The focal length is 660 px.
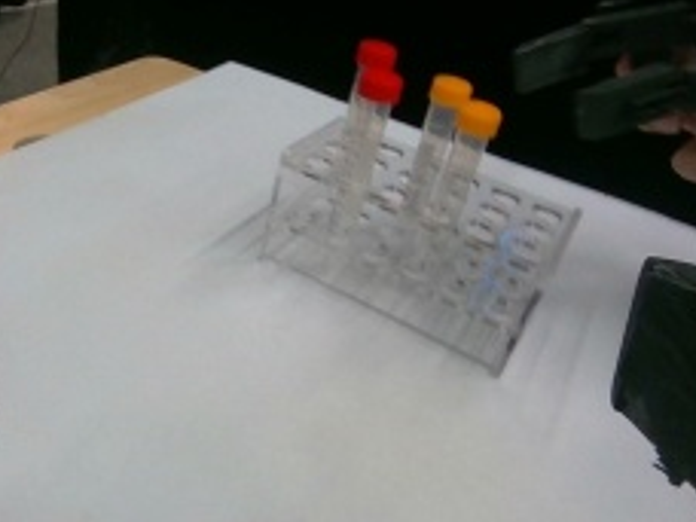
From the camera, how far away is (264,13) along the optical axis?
121.9 cm

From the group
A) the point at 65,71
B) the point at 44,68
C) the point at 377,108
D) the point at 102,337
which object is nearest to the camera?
the point at 102,337

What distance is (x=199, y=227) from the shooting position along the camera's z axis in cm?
42.1

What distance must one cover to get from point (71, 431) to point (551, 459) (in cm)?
22.3

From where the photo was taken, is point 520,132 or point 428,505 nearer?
point 428,505

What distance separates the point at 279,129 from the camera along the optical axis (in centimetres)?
57.0

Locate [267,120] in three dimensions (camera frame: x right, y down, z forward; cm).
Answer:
(-7.2, -12.3, 57.6)

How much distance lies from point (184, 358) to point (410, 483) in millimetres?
121

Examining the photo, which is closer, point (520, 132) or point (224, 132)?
point (224, 132)

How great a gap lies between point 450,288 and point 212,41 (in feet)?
3.716

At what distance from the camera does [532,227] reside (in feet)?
1.236

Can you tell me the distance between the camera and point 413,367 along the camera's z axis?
36.2cm

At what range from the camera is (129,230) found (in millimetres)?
398

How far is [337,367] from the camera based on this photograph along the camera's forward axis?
13.64 inches

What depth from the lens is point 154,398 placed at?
0.977 feet

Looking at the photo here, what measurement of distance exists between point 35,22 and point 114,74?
2.044 metres

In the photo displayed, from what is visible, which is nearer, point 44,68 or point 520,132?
point 520,132

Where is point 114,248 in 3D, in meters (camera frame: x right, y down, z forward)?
(-0.139, -0.007, 0.380)

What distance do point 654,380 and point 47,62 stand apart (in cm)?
233.5

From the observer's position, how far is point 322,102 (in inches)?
25.11

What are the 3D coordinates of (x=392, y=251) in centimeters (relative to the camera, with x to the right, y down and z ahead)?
(2.3, -0.5, 37.8)

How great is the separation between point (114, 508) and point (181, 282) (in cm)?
15.0

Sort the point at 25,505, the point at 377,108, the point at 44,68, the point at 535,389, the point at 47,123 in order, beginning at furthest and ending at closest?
the point at 44,68 → the point at 47,123 → the point at 535,389 → the point at 377,108 → the point at 25,505
